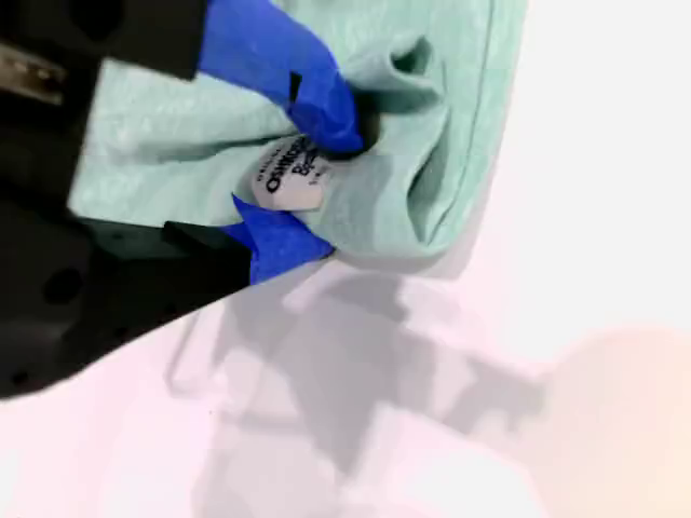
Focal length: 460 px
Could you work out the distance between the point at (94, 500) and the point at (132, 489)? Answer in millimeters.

23 millimeters

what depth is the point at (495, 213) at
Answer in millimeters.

102 millimeters

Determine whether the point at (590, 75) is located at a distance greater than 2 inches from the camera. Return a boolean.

True

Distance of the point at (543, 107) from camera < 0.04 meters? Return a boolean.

False

